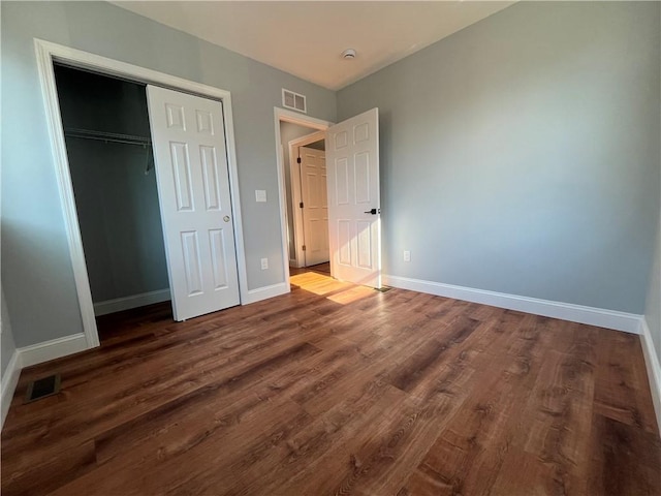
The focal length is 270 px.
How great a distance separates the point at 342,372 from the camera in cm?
155

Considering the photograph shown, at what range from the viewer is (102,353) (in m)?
1.87

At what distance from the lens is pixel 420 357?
1.68 meters

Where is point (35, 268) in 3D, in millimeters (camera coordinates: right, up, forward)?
(-1940, -132, 1744)

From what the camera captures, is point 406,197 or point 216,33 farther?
point 406,197

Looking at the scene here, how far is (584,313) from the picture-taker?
2.03 m

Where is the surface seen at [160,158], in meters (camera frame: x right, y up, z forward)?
(-1.40, 0.74, 2.18)

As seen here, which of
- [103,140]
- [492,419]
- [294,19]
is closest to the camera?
[492,419]

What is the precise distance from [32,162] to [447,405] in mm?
2826

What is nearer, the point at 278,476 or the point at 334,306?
the point at 278,476

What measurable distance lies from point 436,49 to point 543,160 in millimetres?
1473

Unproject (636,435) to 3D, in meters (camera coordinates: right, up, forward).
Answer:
(1.24, -0.76, 1.07)

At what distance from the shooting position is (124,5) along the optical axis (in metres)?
1.94

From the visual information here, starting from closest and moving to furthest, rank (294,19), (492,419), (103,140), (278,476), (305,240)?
(278,476), (492,419), (294,19), (103,140), (305,240)

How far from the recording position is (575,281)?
6.71 ft

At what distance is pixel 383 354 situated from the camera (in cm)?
172

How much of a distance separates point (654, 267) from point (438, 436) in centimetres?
178

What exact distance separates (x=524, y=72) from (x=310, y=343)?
2.68 meters

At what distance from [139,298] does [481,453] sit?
327cm

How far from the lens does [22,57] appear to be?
165 cm

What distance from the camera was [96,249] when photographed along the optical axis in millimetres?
2660

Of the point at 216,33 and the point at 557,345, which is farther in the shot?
the point at 216,33

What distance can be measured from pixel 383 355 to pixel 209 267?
1.78 metres
